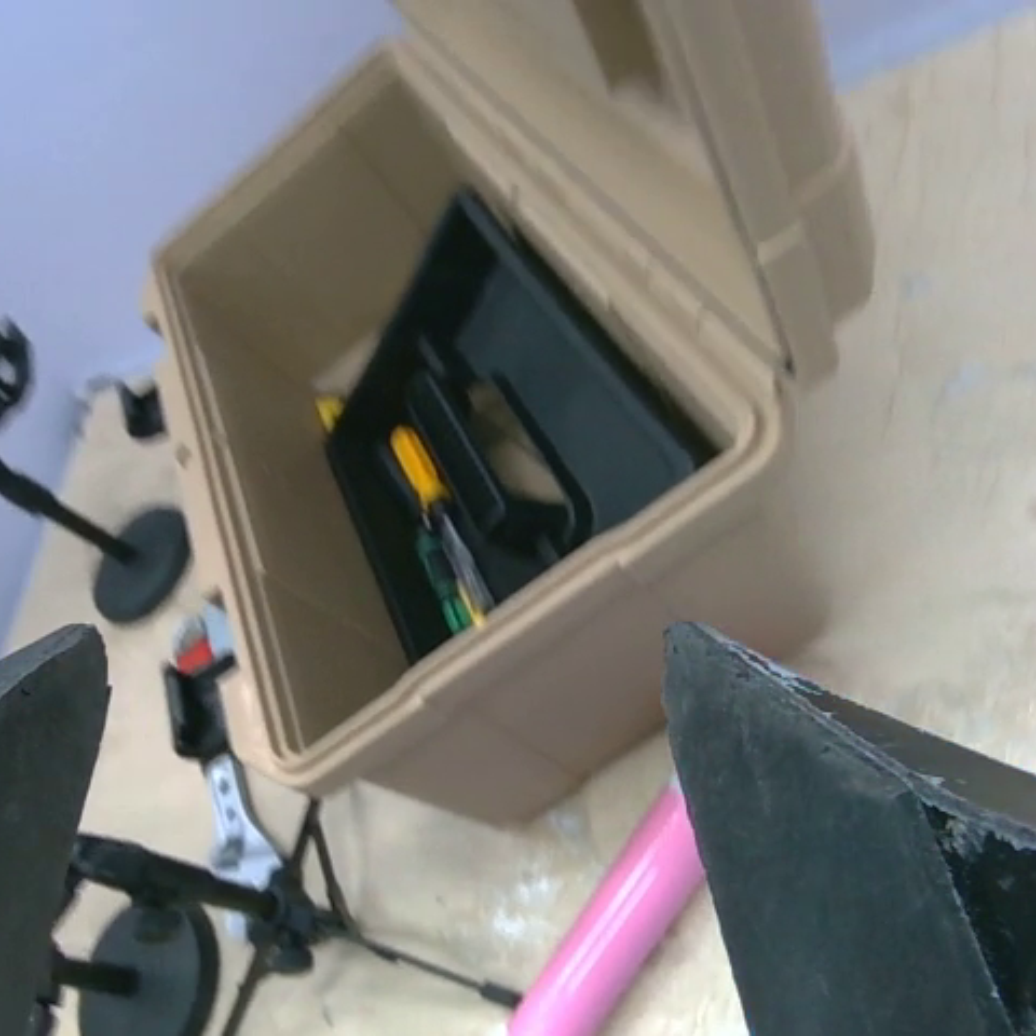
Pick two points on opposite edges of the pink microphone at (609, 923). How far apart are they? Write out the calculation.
Actual span ≈ 3.2 cm
Opposite edges: (586, 907), (650, 950)
Span in pixels = sqrt((650 - 586)^2 + (950 - 907)^2) = 77 px
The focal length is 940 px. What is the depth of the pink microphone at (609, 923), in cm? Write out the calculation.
Distance = focal length * actual span / span in pixels = 940 * 3.2 / 77 = 39.1 cm
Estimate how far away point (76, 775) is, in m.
0.133
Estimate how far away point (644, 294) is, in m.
0.371
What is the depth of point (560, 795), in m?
0.478
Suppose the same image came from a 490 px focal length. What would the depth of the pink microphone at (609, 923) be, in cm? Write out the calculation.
Distance = focal length * actual span / span in pixels = 490 * 3.2 / 77 = 20.4 cm
